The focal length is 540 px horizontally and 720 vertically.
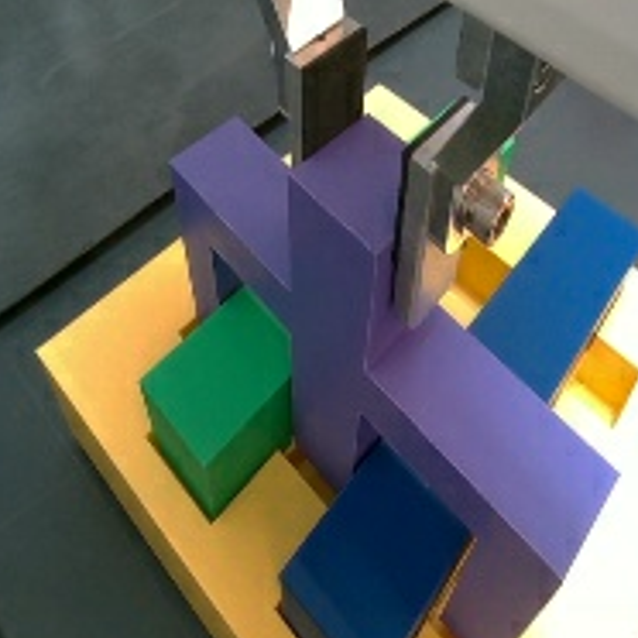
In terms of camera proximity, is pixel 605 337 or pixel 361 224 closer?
pixel 361 224

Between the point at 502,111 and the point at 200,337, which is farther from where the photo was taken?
the point at 200,337

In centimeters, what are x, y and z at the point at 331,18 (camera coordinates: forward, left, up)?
(13.6, -0.3, 5.6)

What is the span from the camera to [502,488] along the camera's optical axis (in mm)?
131

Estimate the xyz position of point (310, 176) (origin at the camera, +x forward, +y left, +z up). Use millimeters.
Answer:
(135, 2, 26)

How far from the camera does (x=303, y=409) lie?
0.192m

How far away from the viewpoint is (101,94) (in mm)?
329

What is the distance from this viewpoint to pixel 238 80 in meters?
0.381

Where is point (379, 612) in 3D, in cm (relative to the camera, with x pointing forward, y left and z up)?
(15.0, -1.7, -6.3)

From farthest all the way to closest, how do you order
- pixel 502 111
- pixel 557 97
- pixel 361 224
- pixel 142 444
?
1. pixel 557 97
2. pixel 142 444
3. pixel 361 224
4. pixel 502 111

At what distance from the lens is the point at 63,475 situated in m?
0.257

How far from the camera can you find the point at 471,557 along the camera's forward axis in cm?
14.6

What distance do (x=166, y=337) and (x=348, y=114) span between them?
12.6cm

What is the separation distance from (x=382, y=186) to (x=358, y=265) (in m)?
0.017

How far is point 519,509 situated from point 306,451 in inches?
3.75

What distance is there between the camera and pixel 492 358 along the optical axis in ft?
0.496

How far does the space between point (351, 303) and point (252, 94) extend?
0.923 feet

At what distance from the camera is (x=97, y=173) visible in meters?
0.327

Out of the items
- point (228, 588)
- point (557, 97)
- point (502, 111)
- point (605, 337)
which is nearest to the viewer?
point (502, 111)

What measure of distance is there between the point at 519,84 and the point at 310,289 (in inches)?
2.74

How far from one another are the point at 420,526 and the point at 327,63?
0.104 m

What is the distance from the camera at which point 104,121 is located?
1.081 feet

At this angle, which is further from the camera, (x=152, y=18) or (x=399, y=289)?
(x=152, y=18)
